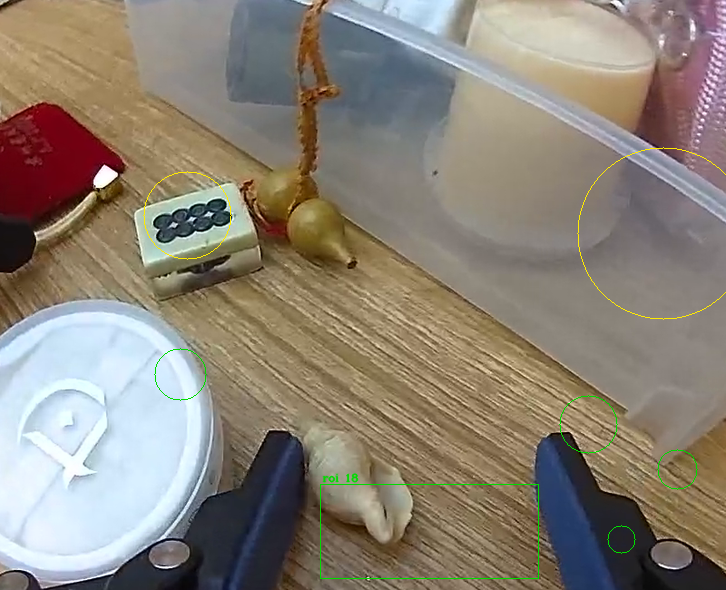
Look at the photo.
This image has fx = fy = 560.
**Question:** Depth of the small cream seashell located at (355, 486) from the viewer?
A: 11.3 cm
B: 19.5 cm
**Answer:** A: 11.3 cm

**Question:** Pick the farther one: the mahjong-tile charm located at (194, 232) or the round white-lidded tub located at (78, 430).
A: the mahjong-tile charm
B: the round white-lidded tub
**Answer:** A: the mahjong-tile charm

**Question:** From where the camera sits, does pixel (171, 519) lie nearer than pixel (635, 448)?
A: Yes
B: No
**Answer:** A: Yes

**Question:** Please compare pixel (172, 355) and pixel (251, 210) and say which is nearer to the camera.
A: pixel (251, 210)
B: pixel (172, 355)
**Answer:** B: pixel (172, 355)

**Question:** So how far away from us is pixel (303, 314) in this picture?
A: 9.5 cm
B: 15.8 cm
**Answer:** B: 15.8 cm

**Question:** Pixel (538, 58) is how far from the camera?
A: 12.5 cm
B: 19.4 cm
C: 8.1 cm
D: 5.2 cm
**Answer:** A: 12.5 cm

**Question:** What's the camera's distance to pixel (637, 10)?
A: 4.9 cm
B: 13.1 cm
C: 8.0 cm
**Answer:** B: 13.1 cm

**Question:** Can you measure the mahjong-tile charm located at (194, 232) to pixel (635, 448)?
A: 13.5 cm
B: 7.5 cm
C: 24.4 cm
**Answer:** A: 13.5 cm

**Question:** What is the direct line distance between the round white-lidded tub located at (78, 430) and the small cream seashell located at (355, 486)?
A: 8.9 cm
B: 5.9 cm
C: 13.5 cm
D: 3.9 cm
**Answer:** B: 5.9 cm

